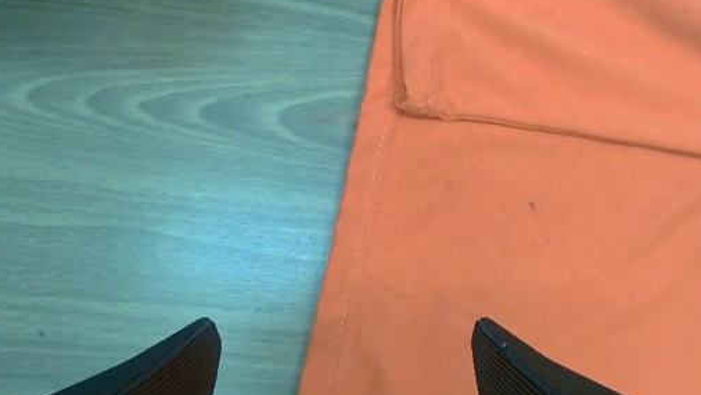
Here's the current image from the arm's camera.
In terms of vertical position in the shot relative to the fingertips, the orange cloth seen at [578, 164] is further up.
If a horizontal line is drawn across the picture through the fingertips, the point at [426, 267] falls above it.
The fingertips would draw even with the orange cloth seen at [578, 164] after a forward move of 12 cm.
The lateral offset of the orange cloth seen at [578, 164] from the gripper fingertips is 11 cm to the right.
